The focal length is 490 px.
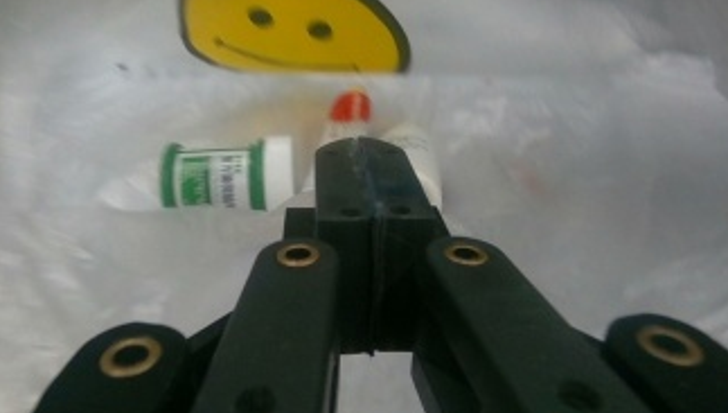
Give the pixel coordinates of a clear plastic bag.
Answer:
(21,280)

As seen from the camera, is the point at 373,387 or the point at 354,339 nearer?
the point at 354,339

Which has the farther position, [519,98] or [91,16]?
[91,16]

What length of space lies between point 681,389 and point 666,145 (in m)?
0.261

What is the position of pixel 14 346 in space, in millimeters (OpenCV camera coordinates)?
(-136, 54, 179)

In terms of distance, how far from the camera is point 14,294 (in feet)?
0.637

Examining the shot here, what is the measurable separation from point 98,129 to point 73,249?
0.273ft

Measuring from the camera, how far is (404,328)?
0.293 ft

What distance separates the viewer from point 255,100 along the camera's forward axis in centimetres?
28.9

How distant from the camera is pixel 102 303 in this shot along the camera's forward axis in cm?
19.4

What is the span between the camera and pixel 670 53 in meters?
0.336

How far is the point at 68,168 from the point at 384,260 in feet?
0.731

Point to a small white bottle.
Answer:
(415, 154)

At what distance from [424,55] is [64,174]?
0.230m

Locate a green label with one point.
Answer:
(219, 174)

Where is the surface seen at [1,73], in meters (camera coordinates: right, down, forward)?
(-0.230, -0.084, 0.293)

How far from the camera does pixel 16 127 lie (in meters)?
0.261

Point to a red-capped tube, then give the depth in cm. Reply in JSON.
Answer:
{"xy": [352, 109], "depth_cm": 27.9}

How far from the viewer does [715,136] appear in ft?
0.926

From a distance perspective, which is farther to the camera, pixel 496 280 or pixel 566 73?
pixel 566 73

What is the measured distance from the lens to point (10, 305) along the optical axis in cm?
19.0
